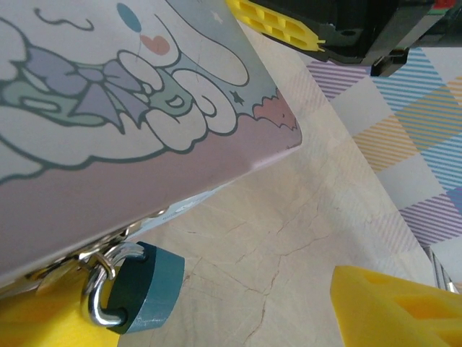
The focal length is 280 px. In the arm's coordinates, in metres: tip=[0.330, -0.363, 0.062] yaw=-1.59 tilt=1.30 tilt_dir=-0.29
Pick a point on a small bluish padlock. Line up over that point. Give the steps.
Small bluish padlock: at (145, 292)
Spot straight below the gripper: (156, 311)
Offset right in the image ≈ -0.024 m
Offset up in the image ≈ -0.005 m (measured parallel to the ground, though from here the point appears above the landing spot)
Image right, in the arm's axes = (cos(yaw), sin(yaw)) = (cos(-1.59), sin(-1.59)) = (-0.019, -1.000)
Image up, in the arm's axes = (-sin(yaw), cos(yaw)) = (1.000, -0.019)
Move = offset right · image right + offset up · image up = -0.024 · (-0.019, -1.000) + (-0.005) · (1.000, -0.019) = (-0.005, 0.024) m
Target = tip + move = (0.330, -0.363) + (-0.005, 0.024) = (0.325, -0.339) m
Length of the move = √((-0.005)² + 0.024²) = 0.025 m
Lined up before the move (within 0.02 m)? 0.025 ≥ 0.02, so no
